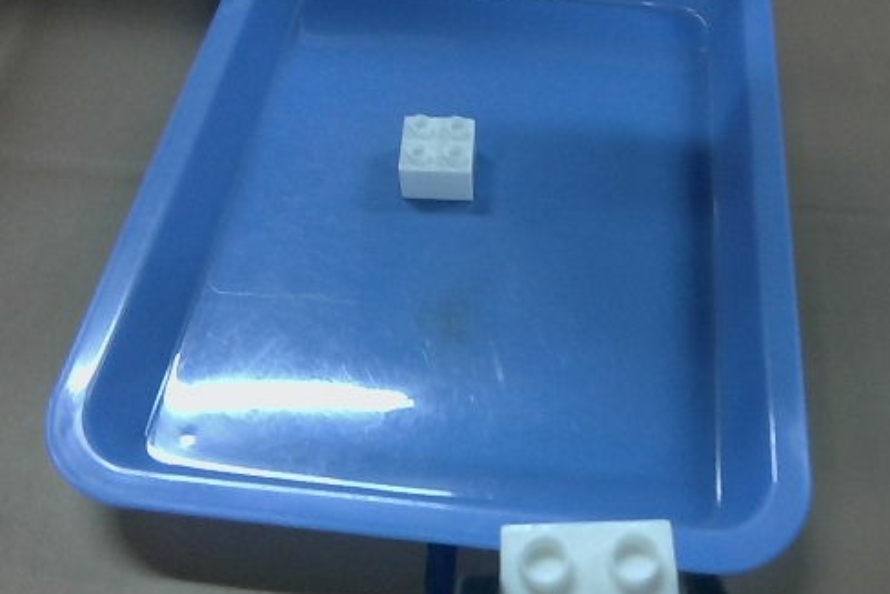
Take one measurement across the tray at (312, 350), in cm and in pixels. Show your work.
Actual span ≈ 26.6 cm
Edge pixels: (139, 193), (790, 264)
Span in the image = √((790 - 139)² + (264 - 193)²) = 655 px
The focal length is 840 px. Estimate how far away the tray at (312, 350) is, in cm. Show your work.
Distance = focal length × actual span / span in the image = 840 × 26.6 / 655 = 34.1 cm
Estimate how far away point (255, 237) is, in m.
0.369
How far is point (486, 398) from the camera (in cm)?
33.1
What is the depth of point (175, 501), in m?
0.271
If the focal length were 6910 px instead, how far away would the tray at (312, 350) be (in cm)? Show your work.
Distance = focal length × actual span / span in the image = 6910 × 26.6 / 655 = 280.6 cm
